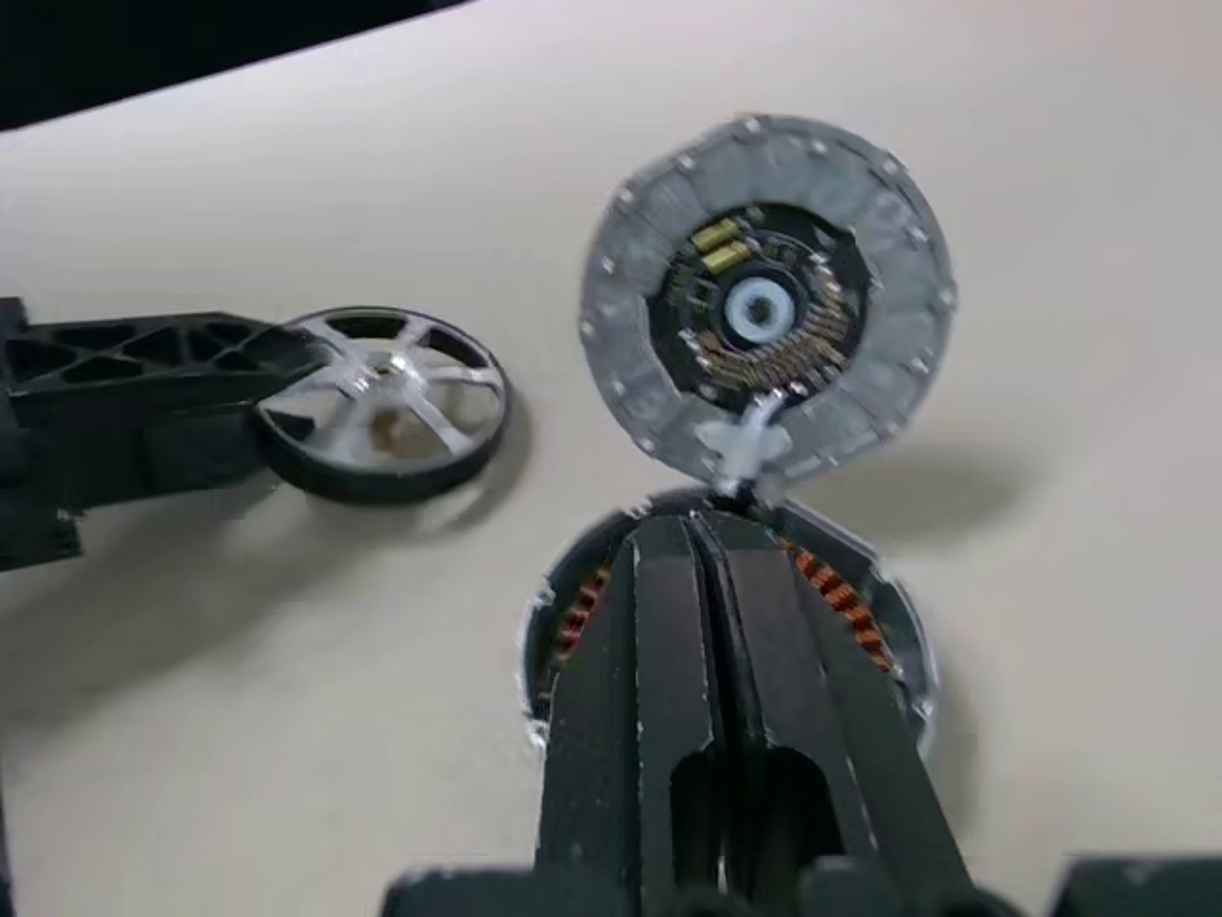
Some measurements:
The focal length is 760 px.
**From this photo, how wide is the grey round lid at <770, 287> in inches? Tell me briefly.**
Approximately 3.5 inches.

